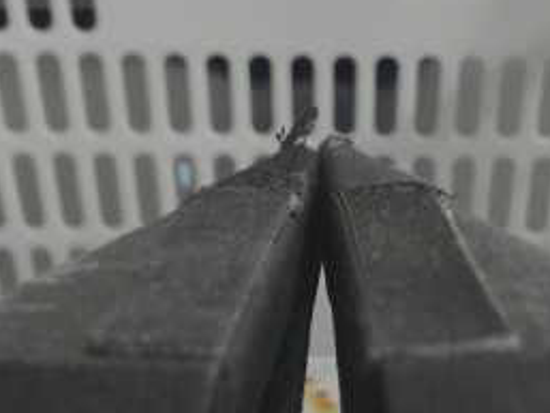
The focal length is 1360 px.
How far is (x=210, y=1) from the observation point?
1.600 ft

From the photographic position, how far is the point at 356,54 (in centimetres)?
50.2

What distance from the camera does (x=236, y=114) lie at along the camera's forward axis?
0.516 m

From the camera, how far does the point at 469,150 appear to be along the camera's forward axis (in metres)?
0.530

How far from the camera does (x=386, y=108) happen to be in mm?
525

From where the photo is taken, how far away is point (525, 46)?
1.647 ft
